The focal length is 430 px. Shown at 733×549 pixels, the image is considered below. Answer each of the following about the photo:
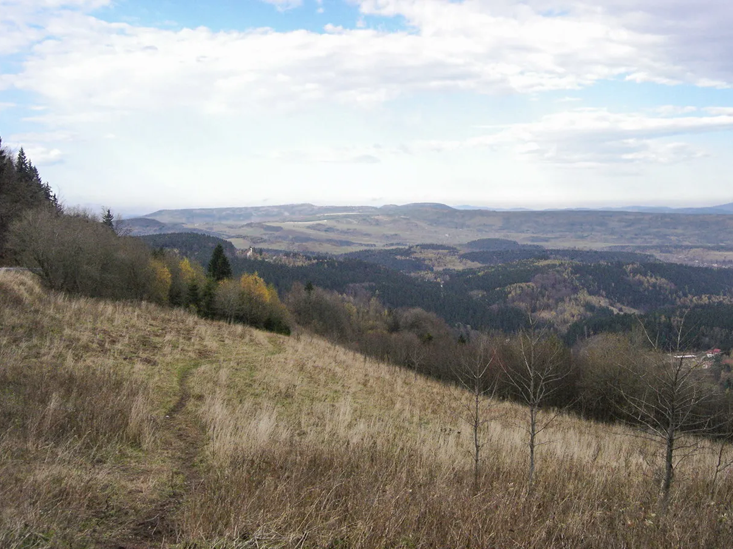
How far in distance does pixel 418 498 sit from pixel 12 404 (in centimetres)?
575

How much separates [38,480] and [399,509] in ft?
11.2

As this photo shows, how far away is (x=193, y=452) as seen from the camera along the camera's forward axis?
6.24m

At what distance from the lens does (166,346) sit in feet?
45.5

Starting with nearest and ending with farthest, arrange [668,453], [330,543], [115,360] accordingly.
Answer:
[330,543], [668,453], [115,360]

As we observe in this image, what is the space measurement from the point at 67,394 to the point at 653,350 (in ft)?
29.4

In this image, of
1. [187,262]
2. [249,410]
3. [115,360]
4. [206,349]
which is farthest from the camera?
[187,262]

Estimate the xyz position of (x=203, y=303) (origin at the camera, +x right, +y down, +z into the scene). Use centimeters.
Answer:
(-1577, 280, 4158)

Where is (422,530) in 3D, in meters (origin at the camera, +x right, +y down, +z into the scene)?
(0.51, 2.31, 3.86)

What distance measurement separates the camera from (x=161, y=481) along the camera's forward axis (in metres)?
5.01

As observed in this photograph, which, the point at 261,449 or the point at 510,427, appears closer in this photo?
the point at 261,449

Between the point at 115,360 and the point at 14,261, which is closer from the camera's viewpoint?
the point at 115,360

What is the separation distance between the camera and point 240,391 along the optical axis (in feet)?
35.8

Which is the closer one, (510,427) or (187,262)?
(510,427)

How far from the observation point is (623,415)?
30656 mm

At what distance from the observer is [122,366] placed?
1063 cm

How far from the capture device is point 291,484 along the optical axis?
4516 mm

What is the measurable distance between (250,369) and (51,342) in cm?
526

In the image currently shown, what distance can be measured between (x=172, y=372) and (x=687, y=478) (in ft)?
35.9

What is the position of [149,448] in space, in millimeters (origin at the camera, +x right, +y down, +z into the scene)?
(-3031, 2442, 5999)

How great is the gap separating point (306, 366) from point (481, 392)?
31.6 feet

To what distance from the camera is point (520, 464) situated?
694cm

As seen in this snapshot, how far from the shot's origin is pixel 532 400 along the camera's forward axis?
6.18 m
